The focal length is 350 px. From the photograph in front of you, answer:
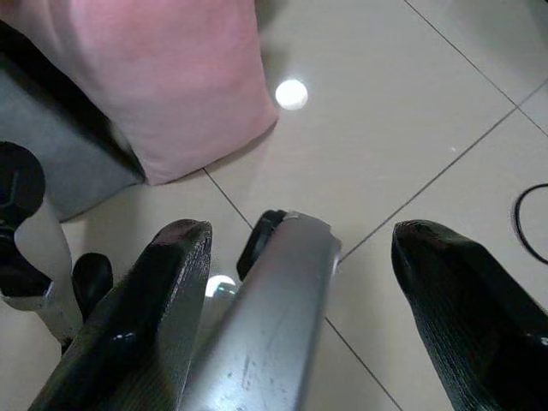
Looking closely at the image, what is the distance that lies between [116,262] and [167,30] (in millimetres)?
416

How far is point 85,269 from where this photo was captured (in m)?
0.595

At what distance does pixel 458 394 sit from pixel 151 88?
43.0 cm

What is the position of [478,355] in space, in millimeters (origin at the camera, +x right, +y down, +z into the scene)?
(38, 28, 64)

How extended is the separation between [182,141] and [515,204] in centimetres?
63.0

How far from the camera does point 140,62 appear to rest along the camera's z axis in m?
0.386

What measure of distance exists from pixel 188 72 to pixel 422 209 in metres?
0.483

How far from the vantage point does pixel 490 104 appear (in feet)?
2.379

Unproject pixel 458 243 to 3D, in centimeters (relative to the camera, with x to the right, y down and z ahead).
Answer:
(4.1, 0.9, 7.5)

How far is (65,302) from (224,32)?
42.5 cm

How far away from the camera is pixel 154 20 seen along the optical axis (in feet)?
1.173

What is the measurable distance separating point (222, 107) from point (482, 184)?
525mm

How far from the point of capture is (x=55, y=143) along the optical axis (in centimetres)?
48.9

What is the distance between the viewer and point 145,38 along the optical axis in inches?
14.44

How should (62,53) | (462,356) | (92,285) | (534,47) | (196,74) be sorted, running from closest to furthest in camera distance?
1. (462,356)
2. (62,53)
3. (196,74)
4. (92,285)
5. (534,47)

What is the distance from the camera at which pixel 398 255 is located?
99 mm

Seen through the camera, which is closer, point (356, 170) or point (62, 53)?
point (62, 53)

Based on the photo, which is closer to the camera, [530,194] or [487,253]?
[487,253]

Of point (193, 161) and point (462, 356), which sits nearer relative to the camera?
point (462, 356)

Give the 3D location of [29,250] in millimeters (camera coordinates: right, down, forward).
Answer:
(-279, 55, 401)

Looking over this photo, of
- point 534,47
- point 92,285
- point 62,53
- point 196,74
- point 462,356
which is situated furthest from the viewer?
point 534,47

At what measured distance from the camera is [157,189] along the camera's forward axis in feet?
2.126

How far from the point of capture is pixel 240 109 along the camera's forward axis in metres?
0.526
